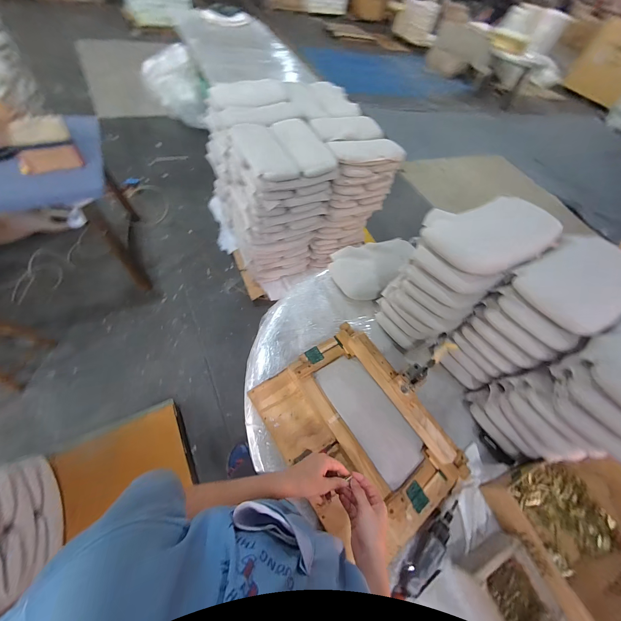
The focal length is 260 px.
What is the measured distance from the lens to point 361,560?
469 millimetres

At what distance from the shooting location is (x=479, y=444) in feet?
2.630

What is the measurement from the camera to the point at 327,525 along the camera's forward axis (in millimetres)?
646

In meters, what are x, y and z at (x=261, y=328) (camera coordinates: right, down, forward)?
(-0.177, 0.063, 0.944)

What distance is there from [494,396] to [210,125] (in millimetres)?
1962

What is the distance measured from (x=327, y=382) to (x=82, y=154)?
1621 mm

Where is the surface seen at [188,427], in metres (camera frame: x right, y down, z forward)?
(-0.664, 0.639, 1.434)

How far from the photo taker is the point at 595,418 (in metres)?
0.542

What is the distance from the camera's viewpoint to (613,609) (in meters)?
0.640

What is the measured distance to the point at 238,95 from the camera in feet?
5.426

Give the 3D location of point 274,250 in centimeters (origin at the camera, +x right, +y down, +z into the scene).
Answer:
(-23.4, -38.9, 170.1)

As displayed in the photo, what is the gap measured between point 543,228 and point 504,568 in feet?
3.003

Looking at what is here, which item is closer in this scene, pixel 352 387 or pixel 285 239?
pixel 352 387

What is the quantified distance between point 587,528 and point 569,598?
26.0 centimetres

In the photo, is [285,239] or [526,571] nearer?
[526,571]

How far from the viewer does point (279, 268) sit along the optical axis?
1820 mm

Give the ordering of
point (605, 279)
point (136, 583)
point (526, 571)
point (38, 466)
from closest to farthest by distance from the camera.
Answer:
point (136, 583)
point (526, 571)
point (605, 279)
point (38, 466)

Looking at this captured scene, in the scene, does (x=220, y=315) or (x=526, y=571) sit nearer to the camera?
(x=526, y=571)

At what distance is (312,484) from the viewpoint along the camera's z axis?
513 mm

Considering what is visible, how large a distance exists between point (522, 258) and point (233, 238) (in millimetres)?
1767

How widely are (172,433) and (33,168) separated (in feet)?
4.491

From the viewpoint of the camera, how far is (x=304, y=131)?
4.663 ft

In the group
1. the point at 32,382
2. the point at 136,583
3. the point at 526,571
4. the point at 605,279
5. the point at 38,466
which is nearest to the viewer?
the point at 136,583
